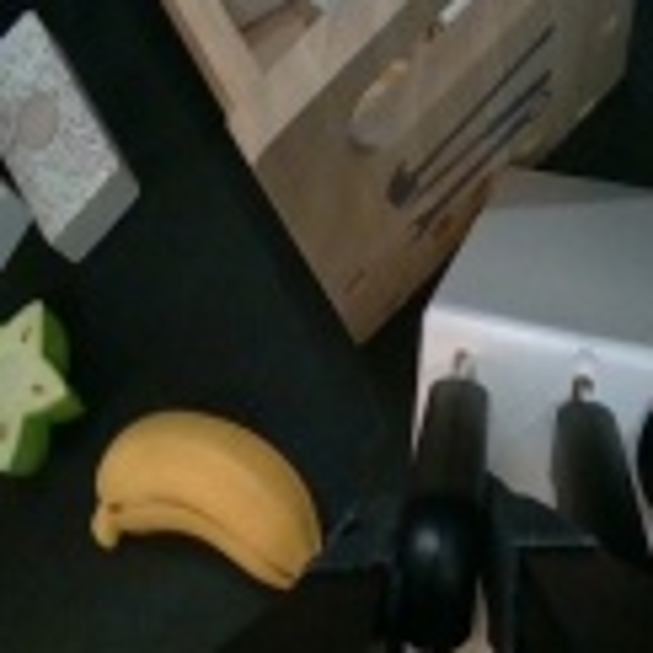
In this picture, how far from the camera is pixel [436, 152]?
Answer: 25.8 cm
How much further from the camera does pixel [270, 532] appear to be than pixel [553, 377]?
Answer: 11.6 cm
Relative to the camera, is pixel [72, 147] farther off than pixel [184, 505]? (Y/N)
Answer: Y
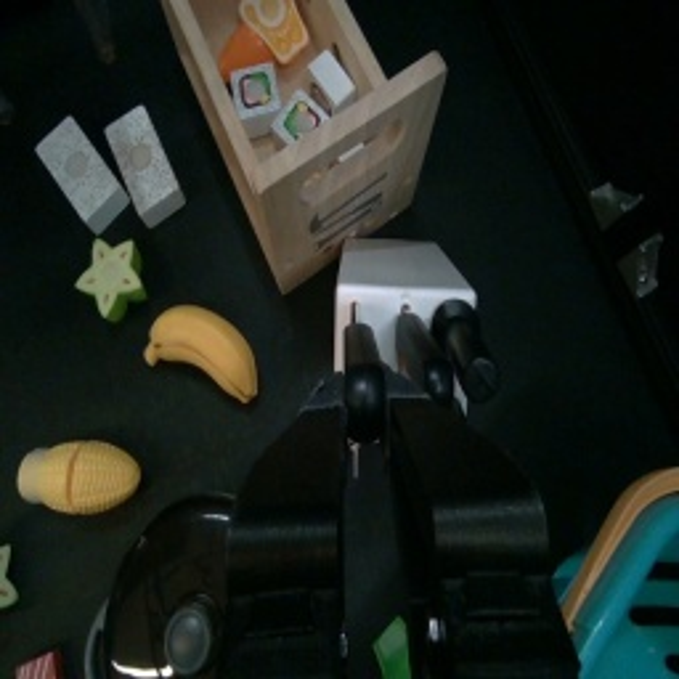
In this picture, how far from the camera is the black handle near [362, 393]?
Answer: 12.3 cm
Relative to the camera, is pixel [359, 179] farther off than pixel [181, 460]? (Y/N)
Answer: N
